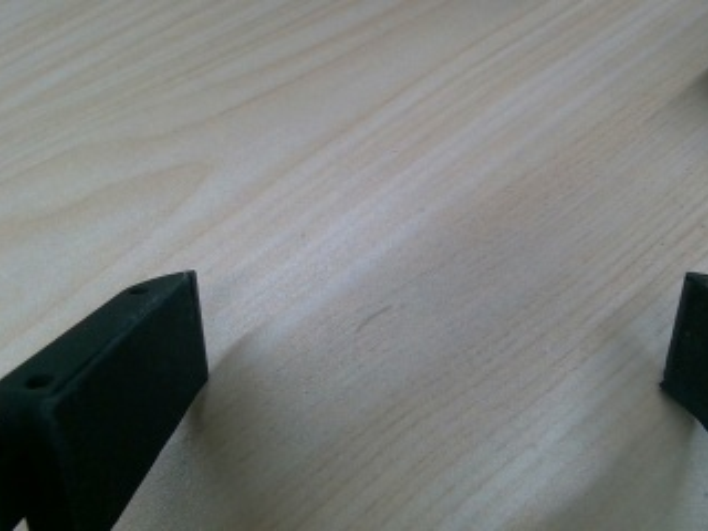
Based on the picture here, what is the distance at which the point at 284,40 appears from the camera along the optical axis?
0.478 ft

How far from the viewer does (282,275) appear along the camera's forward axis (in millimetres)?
111

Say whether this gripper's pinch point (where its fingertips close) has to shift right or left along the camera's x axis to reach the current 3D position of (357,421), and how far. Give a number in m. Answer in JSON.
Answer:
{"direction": "left", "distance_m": 0.018}

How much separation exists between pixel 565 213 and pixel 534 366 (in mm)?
39

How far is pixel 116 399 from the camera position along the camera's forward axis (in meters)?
0.07

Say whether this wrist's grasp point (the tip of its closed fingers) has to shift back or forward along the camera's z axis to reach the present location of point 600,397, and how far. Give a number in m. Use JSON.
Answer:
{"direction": "back", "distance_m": 0.020}

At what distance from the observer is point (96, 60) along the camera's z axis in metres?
0.15

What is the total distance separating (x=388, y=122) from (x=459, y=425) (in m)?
0.08

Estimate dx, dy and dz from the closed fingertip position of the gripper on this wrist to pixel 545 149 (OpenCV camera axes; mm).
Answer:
(30, -37, 7)

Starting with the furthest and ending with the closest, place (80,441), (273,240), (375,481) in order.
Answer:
(273,240) → (375,481) → (80,441)

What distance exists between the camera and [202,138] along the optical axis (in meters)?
0.13

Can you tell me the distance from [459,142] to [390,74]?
0.03 metres

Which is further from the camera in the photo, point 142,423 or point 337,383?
point 337,383

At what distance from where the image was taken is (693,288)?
0.245 feet

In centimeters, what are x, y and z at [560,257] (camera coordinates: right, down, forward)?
(4.7, -0.2, 10.6)

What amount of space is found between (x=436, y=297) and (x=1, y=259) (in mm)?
104

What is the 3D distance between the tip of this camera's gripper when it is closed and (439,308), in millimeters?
9

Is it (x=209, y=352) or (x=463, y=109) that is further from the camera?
(x=463, y=109)

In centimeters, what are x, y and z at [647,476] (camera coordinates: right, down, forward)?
(5.5, 4.0, 8.5)

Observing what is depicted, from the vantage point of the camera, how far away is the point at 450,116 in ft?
0.42

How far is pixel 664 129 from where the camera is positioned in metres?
0.12

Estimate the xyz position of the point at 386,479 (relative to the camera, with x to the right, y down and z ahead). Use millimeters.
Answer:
(6, 40, 90)

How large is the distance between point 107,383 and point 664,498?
0.10m

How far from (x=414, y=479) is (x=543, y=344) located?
0.124ft

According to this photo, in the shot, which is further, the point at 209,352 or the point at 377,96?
the point at 377,96

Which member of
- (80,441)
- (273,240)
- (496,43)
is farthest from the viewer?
(496,43)

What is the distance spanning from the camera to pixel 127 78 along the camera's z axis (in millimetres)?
145
